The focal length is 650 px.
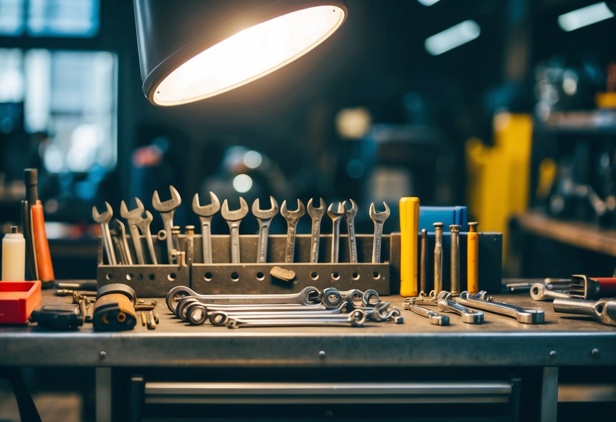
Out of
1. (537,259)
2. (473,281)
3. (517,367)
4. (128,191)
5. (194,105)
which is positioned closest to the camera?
(517,367)

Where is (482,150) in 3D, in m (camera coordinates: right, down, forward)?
(1.44, -0.50, 5.39)

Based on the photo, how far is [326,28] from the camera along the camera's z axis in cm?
145

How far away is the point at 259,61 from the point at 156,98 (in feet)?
0.84

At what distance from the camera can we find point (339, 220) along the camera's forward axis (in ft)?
5.27

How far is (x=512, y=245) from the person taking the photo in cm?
456

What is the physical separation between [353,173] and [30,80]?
2.87 metres

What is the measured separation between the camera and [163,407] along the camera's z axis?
1291 millimetres

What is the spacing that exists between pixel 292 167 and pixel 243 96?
2.90 feet

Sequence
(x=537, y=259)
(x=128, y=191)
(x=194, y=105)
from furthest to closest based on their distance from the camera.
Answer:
(x=194, y=105) > (x=128, y=191) > (x=537, y=259)

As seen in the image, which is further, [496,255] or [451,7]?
[451,7]

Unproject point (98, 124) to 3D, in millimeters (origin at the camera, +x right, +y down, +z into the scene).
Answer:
(-1806, -746, 5637)

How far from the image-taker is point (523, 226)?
157 inches

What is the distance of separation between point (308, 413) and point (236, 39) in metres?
0.83

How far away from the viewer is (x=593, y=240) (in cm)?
276

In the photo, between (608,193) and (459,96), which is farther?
(459,96)

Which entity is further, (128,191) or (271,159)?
(271,159)

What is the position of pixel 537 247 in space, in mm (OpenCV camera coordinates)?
(1341, 212, 3824)

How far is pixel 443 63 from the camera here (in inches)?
281

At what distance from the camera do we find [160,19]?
1.27m

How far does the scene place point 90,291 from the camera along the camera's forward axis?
1.67m

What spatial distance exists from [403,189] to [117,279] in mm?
4201

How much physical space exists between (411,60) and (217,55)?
5828 mm
